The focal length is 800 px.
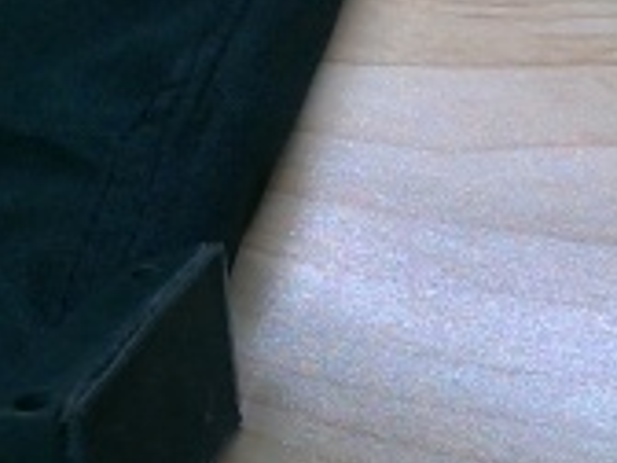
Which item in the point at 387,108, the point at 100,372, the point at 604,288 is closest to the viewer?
the point at 100,372

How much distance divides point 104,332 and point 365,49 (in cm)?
7.5

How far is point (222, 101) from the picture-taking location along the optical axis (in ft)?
0.397

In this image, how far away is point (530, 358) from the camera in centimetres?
10.3

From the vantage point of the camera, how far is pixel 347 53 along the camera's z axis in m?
0.133

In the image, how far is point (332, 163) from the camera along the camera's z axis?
0.404 ft

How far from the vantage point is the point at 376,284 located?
4.42 inches

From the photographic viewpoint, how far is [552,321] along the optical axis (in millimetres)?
105

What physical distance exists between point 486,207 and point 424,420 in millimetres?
33

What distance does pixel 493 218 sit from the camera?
0.373 ft

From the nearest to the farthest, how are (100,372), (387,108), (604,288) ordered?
1. (100,372)
2. (604,288)
3. (387,108)

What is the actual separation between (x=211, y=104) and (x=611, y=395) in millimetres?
69

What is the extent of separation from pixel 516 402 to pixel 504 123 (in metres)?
0.044

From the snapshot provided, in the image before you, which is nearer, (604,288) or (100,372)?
(100,372)

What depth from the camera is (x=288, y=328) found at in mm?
112

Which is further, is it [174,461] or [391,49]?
[391,49]

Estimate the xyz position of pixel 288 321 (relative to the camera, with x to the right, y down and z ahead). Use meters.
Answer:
(-0.002, 0.012, 0.112)

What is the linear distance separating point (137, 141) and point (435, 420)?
0.170ft

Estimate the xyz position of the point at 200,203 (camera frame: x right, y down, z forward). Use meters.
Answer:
(-0.012, -0.003, 0.101)

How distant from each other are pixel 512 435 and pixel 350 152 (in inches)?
1.95

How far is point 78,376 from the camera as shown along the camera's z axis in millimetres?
68

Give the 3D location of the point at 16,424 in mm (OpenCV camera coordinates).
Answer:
(-21, 14, 64)

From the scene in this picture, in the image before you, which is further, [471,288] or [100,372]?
[471,288]
